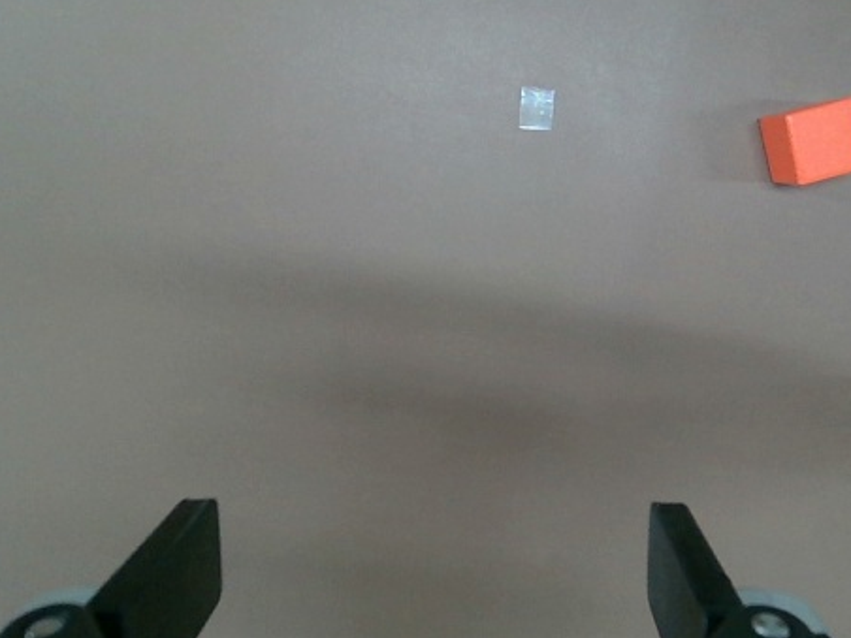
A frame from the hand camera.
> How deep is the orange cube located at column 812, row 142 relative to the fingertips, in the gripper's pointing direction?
approximately 340 millimeters
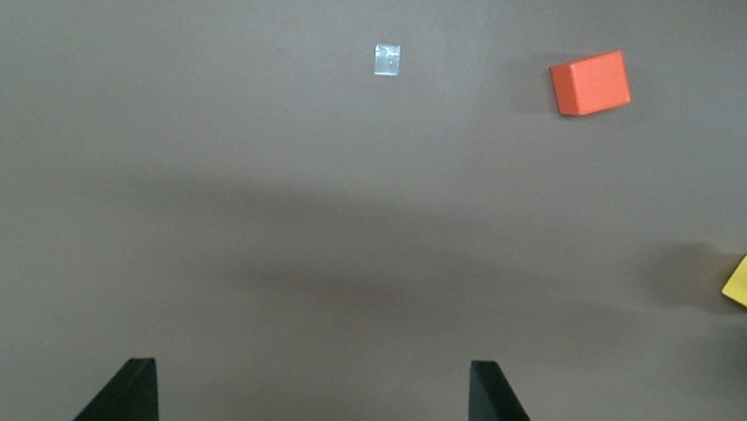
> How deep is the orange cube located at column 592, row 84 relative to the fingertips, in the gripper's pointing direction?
approximately 337 millimeters
